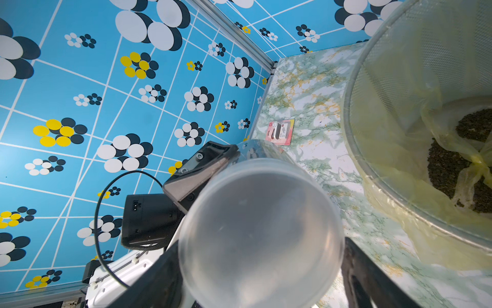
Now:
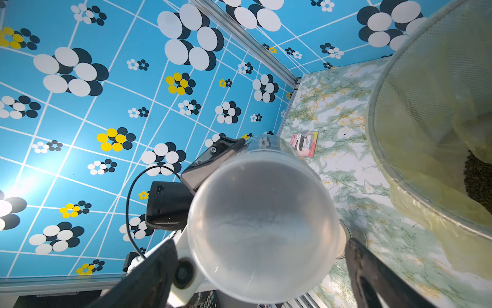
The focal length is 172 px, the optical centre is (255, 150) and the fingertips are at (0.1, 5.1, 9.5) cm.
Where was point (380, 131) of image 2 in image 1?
[355, 123]
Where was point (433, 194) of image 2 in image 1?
[406, 192]
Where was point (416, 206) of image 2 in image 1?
[390, 205]
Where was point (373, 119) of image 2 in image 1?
[348, 111]
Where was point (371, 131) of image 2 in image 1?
[346, 124]
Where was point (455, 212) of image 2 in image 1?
[428, 211]
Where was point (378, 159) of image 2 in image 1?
[353, 154]
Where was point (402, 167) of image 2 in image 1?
[377, 162]
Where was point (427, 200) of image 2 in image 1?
[401, 199]
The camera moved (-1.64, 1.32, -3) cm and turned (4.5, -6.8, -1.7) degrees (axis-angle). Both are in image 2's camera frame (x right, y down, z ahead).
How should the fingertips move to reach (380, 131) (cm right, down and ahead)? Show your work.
In image 1: (355, 123)
Lens distortion: small
Corrected for the turn = (355, 123) rotated by (-4.5, 6.8, 1.7) degrees = (384, 139)
Disparity in y = 139 - 131 = 8 px, too small to triangulate
Depth ≈ 24.1 cm
Right of the camera ≈ 17.5 cm
Down from the camera ≈ -2.5 cm
Offset = (right, down, depth) - fingertips = (17.5, -2.5, 24.1) - (0.1, 5.1, 9.5) = (17.4, -7.6, 14.6) cm
Between the fingers? no
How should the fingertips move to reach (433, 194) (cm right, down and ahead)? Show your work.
In image 1: (406, 192)
Lens distortion: small
Corrected for the turn = (406, 192) rotated by (-4.5, 6.8, 1.7) degrees = (450, 219)
Disparity in y = 219 - 194 = 25 px
Pixels from centre = 219 - 150 = 69 px
Depth = (focal length · move down - pixels from centre · move ahead) / disparity = (172 · 1.32 - 69 · (-3)) / 25 = (227.04 - (-207)) / 25 = 434.04 / 25 = 17.4 cm
Right of the camera ≈ 18.0 cm
Down from the camera ≈ 4.2 cm
Offset = (right, down, depth) - fingertips = (18.0, 4.2, 17.4) - (0.1, 5.1, 9.5) = (17.9, -0.9, 7.9) cm
Between the fingers? no
